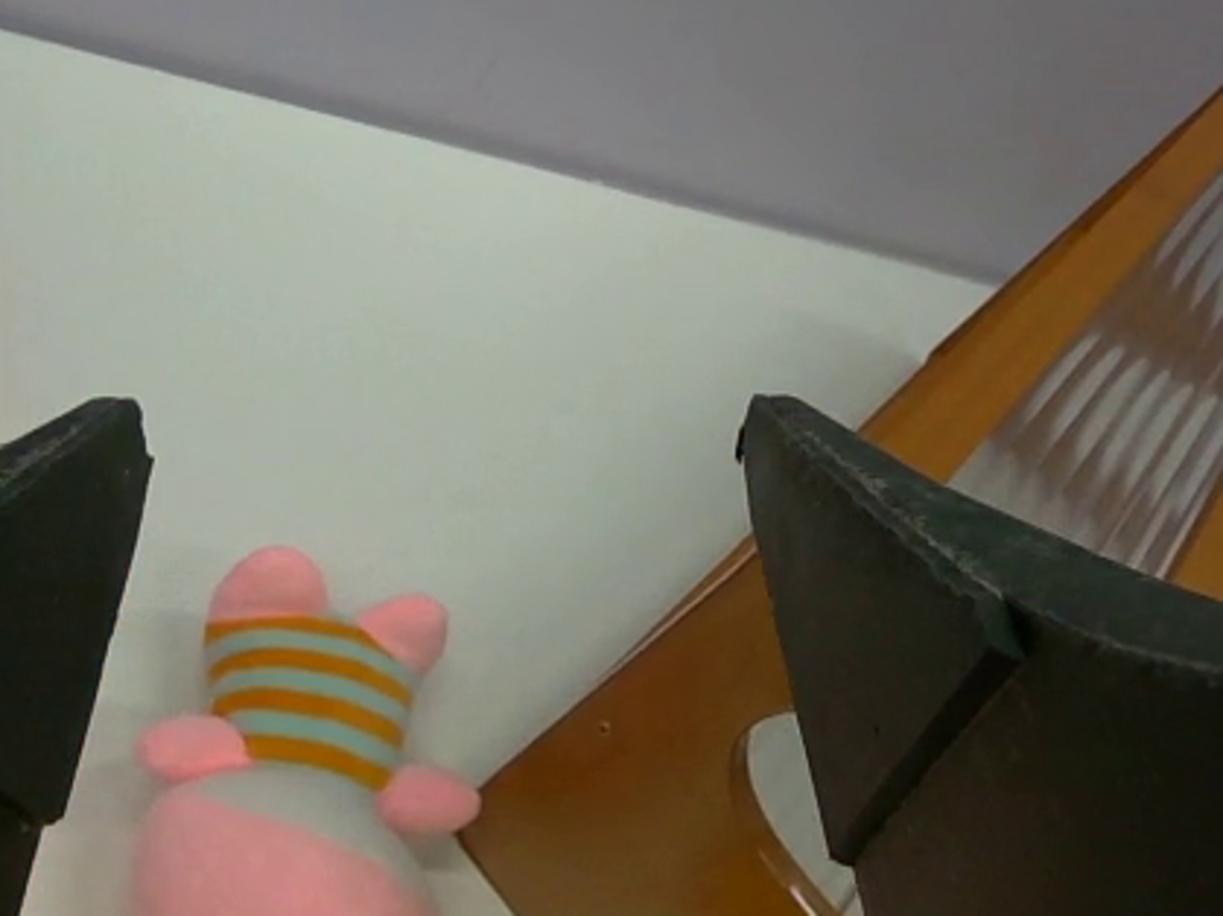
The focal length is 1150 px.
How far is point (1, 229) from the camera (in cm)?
60.5
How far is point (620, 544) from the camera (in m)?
0.623
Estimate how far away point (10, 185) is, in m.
0.624
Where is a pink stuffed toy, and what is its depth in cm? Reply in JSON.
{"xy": [278, 867], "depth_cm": 38.5}
